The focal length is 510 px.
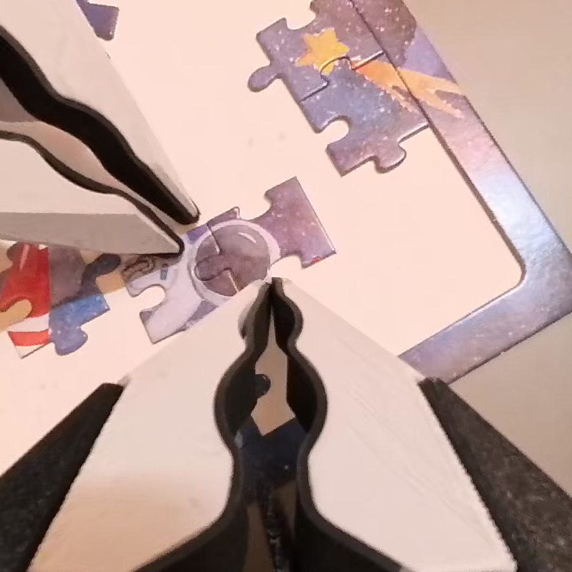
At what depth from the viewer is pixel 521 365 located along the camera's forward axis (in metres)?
0.15

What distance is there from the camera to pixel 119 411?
0.283 ft

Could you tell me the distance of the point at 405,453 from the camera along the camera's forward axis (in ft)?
0.26

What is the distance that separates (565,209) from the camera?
15.9 cm

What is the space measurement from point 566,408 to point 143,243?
131 mm

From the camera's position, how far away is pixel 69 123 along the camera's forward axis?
130 millimetres

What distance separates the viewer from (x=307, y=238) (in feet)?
0.52

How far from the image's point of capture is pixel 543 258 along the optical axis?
15.7 centimetres

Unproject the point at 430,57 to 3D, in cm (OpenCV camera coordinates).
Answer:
(4.5, -7.0, 17.0)

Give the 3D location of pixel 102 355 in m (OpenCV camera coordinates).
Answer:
(-0.057, 0.022, 0.155)

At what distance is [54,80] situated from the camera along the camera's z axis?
0.12 meters

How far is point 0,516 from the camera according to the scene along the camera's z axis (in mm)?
67

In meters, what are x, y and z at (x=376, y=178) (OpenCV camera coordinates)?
(0.028, -0.032, 0.163)
